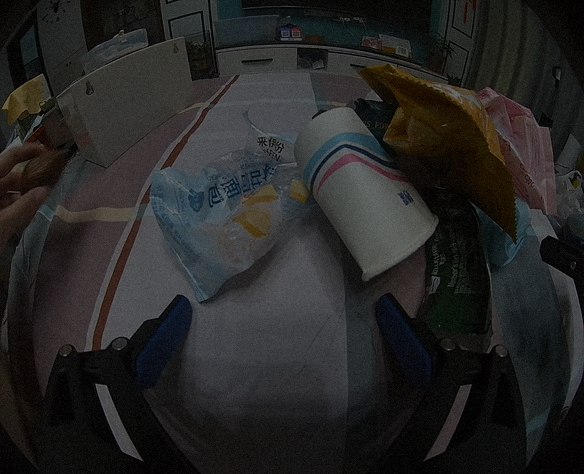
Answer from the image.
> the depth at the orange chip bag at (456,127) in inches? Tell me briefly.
2.8 inches, roughly.
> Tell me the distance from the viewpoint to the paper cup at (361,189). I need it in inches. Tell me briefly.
Somewhere near 3.7 inches.
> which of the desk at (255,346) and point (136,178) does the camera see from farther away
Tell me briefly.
Point (136,178) is farther.
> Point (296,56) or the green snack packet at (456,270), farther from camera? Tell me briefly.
Point (296,56), by depth.
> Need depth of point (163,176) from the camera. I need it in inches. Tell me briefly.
Depth: 4.3 inches.
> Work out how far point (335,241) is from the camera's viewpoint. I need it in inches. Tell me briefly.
Roughly 5.5 inches from the viewpoint.
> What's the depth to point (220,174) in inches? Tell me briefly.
It's about 5.1 inches away.
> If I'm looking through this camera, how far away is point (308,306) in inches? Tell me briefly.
Depth: 4.5 inches.
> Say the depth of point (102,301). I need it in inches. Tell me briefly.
Its depth is about 4.3 inches.
